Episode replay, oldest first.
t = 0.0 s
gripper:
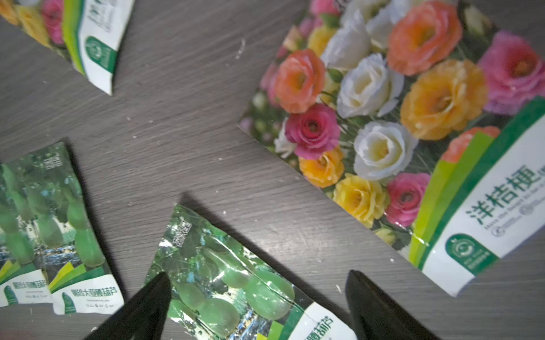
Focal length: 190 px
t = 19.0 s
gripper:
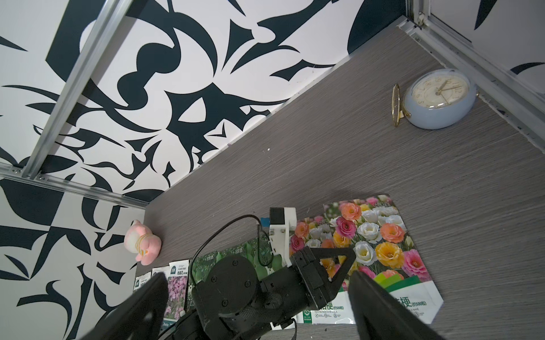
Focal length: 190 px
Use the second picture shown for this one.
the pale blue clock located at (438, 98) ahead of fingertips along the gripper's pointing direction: 25.4cm
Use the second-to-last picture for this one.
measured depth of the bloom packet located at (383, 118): 11.1cm
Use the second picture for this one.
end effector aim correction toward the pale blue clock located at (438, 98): right by 27.3cm / up by 5.0cm
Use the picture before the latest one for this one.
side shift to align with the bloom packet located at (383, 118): right by 6.9cm
